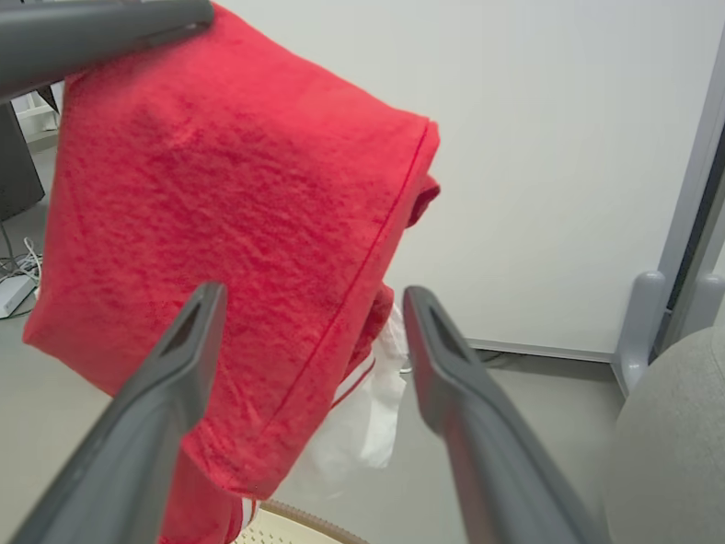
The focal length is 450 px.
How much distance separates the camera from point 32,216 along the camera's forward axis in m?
1.757

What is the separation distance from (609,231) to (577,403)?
30.5 centimetres

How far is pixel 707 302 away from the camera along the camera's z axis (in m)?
0.700

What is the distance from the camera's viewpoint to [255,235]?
13.4 cm

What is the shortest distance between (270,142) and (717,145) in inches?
26.91

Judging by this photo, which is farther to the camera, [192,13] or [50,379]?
[50,379]

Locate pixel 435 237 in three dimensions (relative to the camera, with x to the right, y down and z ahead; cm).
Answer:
(11.6, -5.6, 74.5)

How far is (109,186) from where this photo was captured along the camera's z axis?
126 millimetres

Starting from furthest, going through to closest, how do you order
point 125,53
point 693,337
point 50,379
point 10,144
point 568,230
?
1. point 10,144
2. point 50,379
3. point 568,230
4. point 693,337
5. point 125,53

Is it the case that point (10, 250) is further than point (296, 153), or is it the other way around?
point (10, 250)

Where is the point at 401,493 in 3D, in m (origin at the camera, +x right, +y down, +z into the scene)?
(0.055, 0.319, 0.651)

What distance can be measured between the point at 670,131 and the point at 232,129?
25.85 inches

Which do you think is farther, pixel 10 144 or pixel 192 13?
pixel 10 144

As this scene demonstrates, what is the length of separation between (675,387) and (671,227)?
34.2 cm

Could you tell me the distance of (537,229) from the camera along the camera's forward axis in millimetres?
703

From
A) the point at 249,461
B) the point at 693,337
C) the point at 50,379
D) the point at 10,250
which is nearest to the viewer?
the point at 249,461

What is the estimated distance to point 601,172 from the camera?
25.43 inches

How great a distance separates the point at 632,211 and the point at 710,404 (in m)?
0.364

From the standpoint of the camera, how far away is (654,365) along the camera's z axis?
1.571 feet

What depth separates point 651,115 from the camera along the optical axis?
23.58 inches

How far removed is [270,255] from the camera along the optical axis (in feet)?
0.447

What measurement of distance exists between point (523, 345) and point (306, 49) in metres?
0.600

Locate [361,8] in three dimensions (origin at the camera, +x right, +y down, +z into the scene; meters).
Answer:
(-0.002, -0.352, 0.600)
